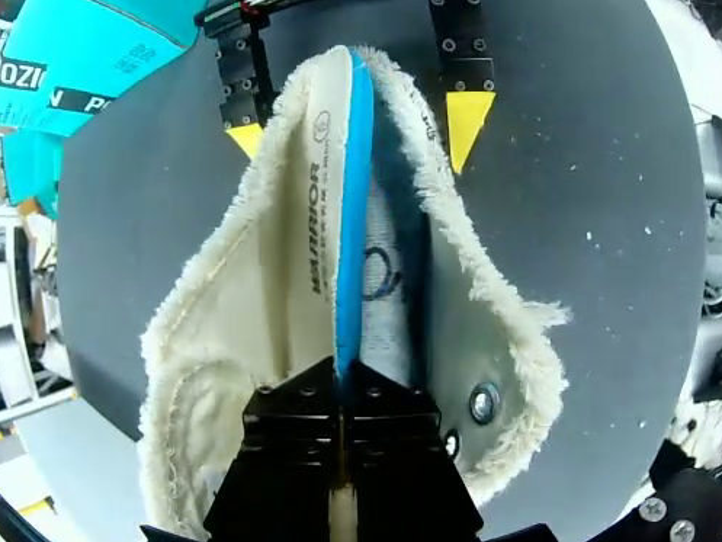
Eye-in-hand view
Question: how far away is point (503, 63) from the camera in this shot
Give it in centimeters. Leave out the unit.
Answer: 12.1

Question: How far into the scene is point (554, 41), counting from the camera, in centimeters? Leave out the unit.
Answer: 11.0

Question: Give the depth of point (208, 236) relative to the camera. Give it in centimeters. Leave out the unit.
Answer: 18.2

